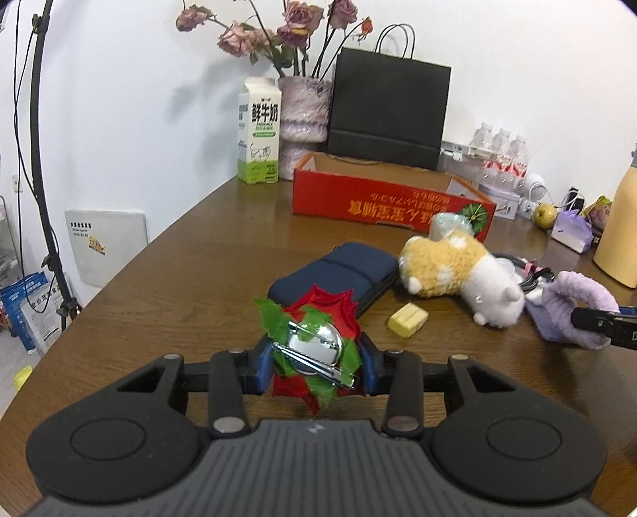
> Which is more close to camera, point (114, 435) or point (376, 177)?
point (114, 435)
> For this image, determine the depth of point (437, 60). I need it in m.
around 0.581 meters
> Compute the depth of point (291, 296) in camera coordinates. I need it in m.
around 0.222 meters
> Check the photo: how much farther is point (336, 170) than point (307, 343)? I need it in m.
around 0.499 meters
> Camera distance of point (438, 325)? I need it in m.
around 0.243 meters
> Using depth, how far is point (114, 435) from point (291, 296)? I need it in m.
around 0.178 meters
